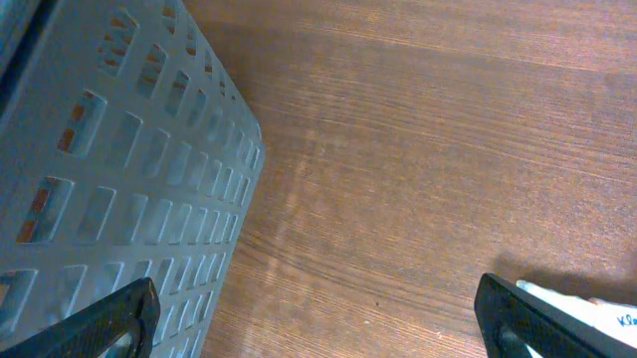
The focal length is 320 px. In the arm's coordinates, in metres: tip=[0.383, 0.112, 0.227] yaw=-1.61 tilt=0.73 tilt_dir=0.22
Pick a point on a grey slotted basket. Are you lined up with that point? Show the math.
Grey slotted basket: pixel (131, 143)
Spot straight below the gripper: (371, 271)
Gap right in the picture ≈ -0.100 m
Gap up in the picture ≈ 0.064 m
Picture right, in the arm's axes = (cos(yaw), sin(yaw)) = (cos(-1.61), sin(-1.61)) = (-0.039, -0.999)
Picture up, in the arm's axes = (-sin(yaw), cos(yaw)) = (0.999, -0.039)
Move = gap right * picture right + gap up * picture up = -0.100 * (-0.039, -0.999) + 0.064 * (0.999, -0.039) = (0.068, 0.097) m
Target = tip + move = (0.383, 0.112) + (0.068, 0.097) = (0.451, 0.209) m
Distance to move = sqrt(0.068^2 + 0.097^2) = 0.118 m
Lined up (within 0.02 m)? 0.118 >= 0.02, so no
